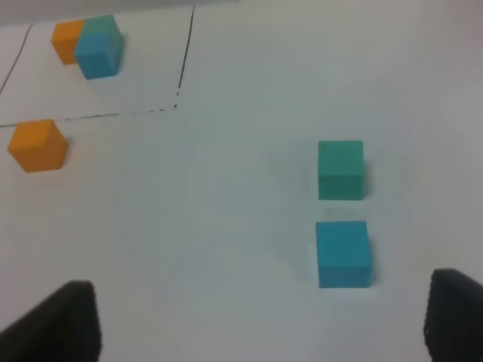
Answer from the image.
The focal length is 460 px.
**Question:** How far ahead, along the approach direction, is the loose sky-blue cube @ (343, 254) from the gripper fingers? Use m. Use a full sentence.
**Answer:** To be level with the loose sky-blue cube @ (343, 254), the gripper must still advance 0.201 metres.

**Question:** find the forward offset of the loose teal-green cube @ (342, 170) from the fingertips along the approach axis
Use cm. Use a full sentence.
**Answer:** Ignoring sideways offset, the loose teal-green cube @ (342, 170) is ahead of the fingertips along the approach axis by 27.5 centimetres.

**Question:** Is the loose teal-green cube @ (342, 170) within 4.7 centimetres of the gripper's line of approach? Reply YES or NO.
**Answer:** NO

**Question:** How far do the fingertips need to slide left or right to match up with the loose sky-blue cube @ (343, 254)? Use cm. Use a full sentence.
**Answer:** With respect to the gripper tips, the lateral displacement of the loose sky-blue cube @ (343, 254) is 8.0 centimetres right.

